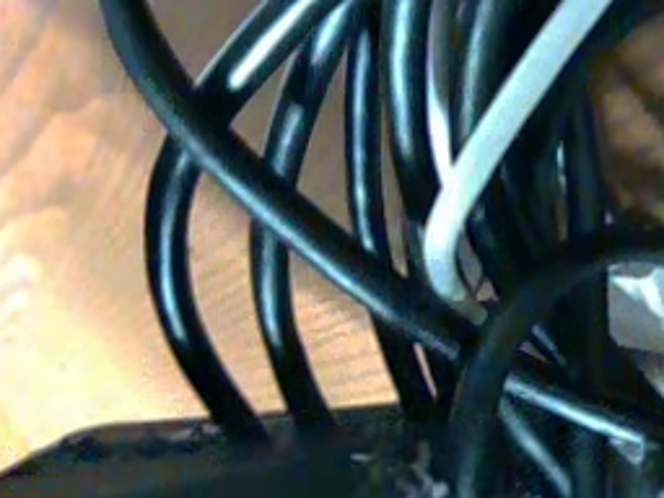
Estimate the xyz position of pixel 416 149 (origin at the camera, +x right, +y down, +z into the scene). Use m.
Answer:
(0.010, -0.011, 0.094)

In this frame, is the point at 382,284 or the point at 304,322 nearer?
the point at 382,284

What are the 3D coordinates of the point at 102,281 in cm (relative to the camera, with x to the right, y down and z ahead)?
(-7.5, 1.1, 30.8)

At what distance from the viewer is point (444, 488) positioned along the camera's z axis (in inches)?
3.57

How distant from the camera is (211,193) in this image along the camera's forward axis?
0.650 ft

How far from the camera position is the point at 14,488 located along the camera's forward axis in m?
0.10

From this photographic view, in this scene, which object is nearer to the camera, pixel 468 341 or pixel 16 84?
pixel 468 341

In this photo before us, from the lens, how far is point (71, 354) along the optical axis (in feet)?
1.39

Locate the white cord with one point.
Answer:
(517, 123)

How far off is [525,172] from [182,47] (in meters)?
0.09

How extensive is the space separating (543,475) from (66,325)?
1.074ft

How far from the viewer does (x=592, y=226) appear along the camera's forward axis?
0.322ft

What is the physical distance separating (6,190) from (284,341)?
24.7 cm

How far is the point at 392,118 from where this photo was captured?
9.4 cm

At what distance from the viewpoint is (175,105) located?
0.08 metres

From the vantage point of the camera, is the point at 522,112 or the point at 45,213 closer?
the point at 522,112

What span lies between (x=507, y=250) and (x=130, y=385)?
11.74 inches

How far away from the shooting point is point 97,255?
0.970 ft
